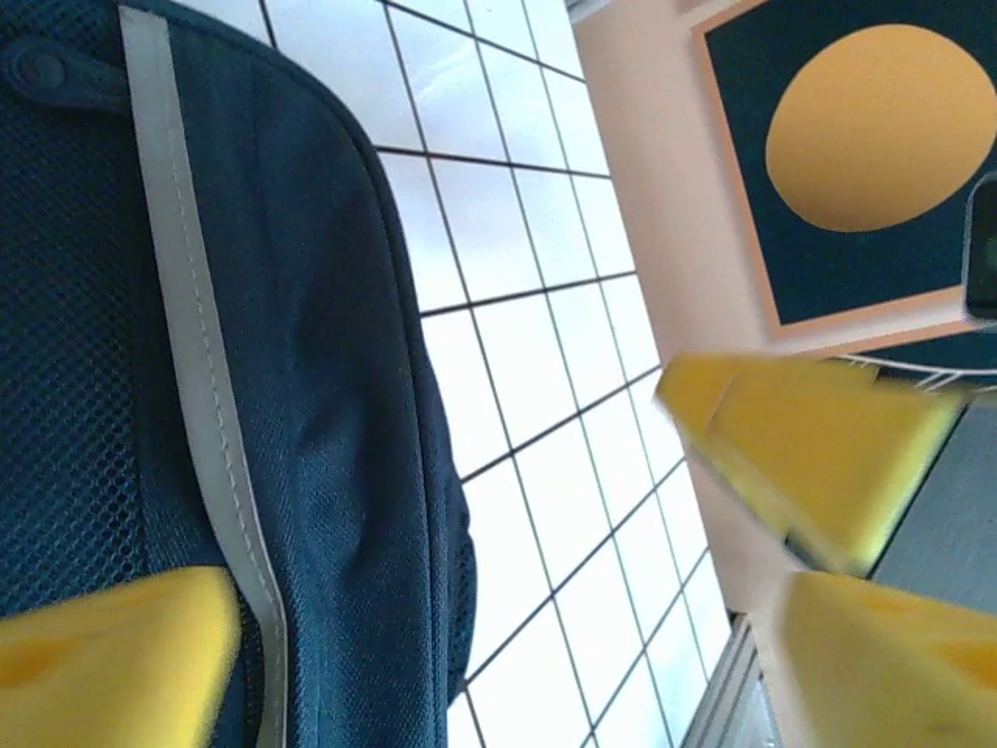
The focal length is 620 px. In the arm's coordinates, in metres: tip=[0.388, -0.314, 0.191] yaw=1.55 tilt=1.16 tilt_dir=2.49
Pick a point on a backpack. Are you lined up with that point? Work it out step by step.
Backpack: at (220, 396)
Where the gripper would land if lowered straight down: (53, 607)
Gap right in the picture ≈ 0.013 m
Gap up in the picture ≈ 0.062 m
Picture right, in the arm's axes = (cos(yaw), sin(yaw)) = (cos(1.55), sin(1.55)) = (0.021, 1.000)
Picture up, in the arm's axes = (-sin(yaw), cos(yaw)) = (-1.000, 0.021)
Move = gap right × picture right + gap up × picture up = 0.013 × (0.021, 1.000) + 0.062 × (-1.000, 0.021) = (-0.062, 0.014) m
New position = tip + move = (0.388, -0.314) + (-0.062, 0.014) = (0.326, -0.300) m
Length of the move = √((-0.062)² + 0.014²) = 0.064 m
Lined up (within 0.02 m)? 0.064 ≥ 0.02, so no
